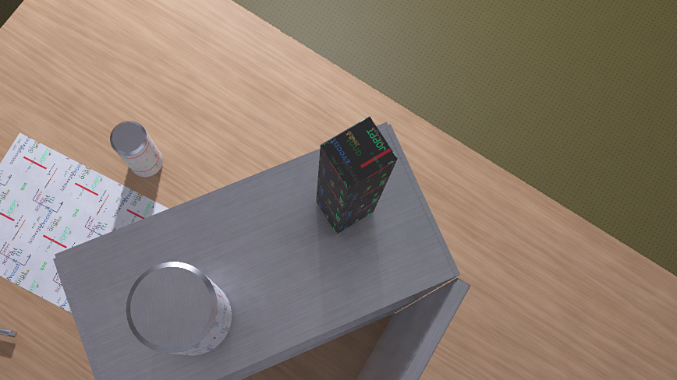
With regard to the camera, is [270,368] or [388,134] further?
[270,368]

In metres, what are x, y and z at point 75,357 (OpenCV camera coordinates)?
(-0.398, 0.254, 1.136)

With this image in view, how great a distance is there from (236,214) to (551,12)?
1789 mm

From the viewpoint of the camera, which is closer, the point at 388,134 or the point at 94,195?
the point at 388,134

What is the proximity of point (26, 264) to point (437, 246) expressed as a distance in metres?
0.749

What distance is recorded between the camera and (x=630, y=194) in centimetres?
211.0

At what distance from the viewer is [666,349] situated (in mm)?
1179

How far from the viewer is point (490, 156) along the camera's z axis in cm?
211.6

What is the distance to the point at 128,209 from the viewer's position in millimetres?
1191

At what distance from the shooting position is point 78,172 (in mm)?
1201

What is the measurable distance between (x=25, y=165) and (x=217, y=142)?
1.004ft

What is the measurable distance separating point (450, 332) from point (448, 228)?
164 millimetres

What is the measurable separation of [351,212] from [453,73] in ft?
5.336

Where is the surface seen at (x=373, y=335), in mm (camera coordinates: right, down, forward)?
(55, 225, 1164)

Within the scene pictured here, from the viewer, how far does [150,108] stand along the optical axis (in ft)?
4.039

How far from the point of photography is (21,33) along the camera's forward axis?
1251 mm

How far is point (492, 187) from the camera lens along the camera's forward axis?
4.025 feet

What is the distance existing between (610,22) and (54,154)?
66.23 inches

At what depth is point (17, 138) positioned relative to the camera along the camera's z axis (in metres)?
1.209

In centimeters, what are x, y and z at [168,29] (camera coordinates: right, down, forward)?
(-28.7, -27.0, 126.4)
